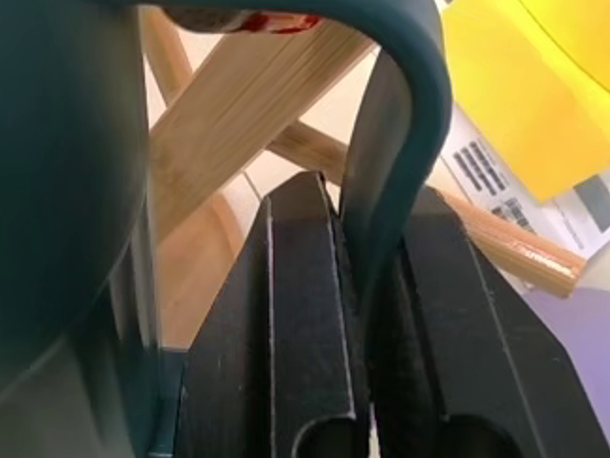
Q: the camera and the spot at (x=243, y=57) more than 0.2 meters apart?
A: Nope.
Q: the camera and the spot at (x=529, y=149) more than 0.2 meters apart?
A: Yep.
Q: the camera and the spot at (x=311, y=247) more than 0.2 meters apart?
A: Nope.
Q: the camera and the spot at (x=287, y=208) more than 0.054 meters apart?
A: Yep.
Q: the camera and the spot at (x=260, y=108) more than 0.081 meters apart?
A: Yep.
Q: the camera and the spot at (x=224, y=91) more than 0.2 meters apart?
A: Nope.
